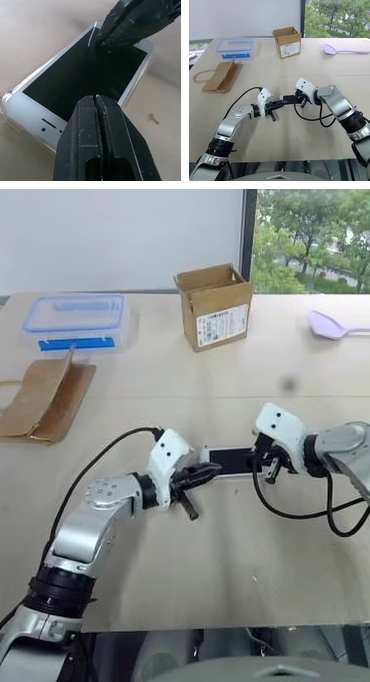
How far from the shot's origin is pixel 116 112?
7.4 centimetres

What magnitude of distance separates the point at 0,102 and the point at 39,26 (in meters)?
0.080

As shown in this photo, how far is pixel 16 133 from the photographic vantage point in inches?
3.58

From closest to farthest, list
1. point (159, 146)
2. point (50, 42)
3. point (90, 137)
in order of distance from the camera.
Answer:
1. point (90, 137)
2. point (159, 146)
3. point (50, 42)

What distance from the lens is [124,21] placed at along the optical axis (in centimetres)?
11.1

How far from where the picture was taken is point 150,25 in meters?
0.108

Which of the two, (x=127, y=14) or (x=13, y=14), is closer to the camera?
(x=127, y=14)

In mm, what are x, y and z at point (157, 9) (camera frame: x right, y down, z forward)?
(37, -45, 102)

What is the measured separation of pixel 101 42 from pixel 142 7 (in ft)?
0.138

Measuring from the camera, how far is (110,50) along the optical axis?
13.9 cm

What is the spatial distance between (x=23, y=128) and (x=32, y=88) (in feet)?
0.084

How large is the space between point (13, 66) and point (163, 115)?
0.105 metres

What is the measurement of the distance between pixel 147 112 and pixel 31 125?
74 millimetres

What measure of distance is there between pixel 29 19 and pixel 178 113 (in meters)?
0.141

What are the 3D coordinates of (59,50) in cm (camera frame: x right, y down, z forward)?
(-2.3, -3.0, 13.4)

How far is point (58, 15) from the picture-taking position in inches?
6.60

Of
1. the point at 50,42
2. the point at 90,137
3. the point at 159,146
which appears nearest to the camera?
the point at 90,137

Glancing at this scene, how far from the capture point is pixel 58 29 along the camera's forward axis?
151 millimetres

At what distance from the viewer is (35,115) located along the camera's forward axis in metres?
0.093

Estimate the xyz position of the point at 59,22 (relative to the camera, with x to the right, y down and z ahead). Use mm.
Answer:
(-28, -61, 160)

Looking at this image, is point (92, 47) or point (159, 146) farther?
point (92, 47)

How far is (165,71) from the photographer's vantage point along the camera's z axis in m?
0.150

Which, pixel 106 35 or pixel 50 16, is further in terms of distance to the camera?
pixel 50 16
